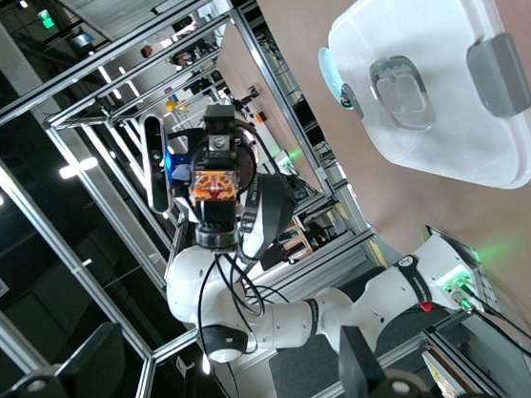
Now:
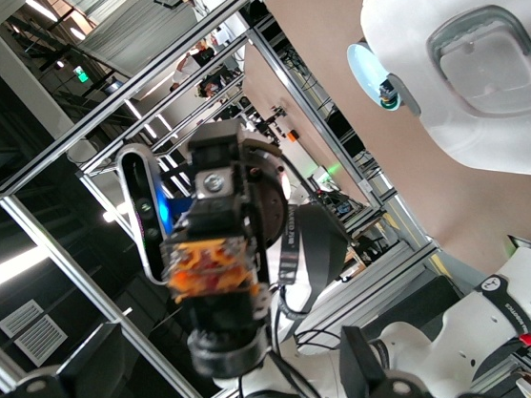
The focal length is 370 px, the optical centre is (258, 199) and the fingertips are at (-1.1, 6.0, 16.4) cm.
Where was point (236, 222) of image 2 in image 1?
[232, 164]
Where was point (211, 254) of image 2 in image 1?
[217, 179]
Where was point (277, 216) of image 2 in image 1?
[248, 173]
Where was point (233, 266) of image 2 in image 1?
[228, 187]
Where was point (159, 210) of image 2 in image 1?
[165, 160]
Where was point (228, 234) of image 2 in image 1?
[228, 169]
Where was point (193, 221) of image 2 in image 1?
[208, 161]
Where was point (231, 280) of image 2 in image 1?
[226, 194]
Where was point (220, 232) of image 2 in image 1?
[223, 168]
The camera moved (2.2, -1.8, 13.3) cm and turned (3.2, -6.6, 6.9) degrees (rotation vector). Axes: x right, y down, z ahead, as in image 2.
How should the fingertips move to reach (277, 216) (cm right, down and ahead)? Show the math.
In image 1: (248, 173)
Lens distortion: small, but the point shifts too little to triangulate reliably
Depth by eye ≈ 34.5 cm
Right of the camera = (x - centre x) × depth / focal length = (277 - 258) × 34.5 / 370 = 1.8 cm
Down from the camera = (y - centre y) × depth / focal length = (216 - 199) × 34.5 / 370 = 1.6 cm
Offset = (right, down, depth) - fingertips = (1.8, 1.6, 34.5) - (-1.1, 6.0, 16.4) = (2.9, -4.4, 18.1) cm
Between the fingers? no
